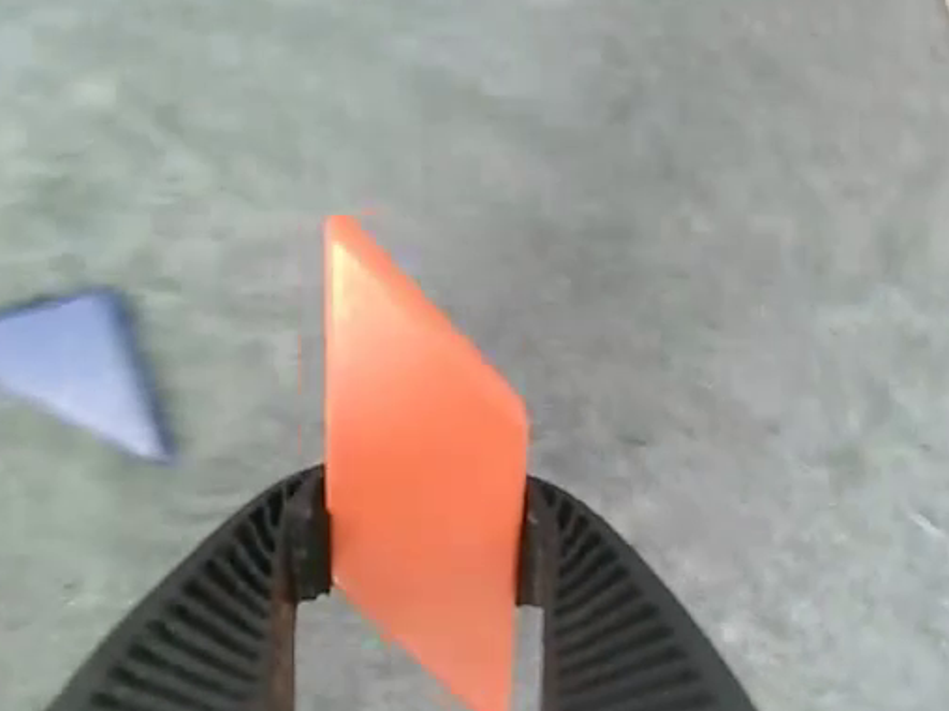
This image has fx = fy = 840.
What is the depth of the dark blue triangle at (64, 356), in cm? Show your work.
Real size ≈ 3.2 cm
Edges: (41, 405), (97, 289)
Apparent size = √((97 - 41)² + (405 - 289)²) = 129 px
Distance from the camera = focal length · real size / apparent size = 840 · 3.2 / 129 = 20.8 cm
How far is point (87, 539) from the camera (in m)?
0.222
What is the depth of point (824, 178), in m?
0.256
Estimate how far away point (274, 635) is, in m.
0.094
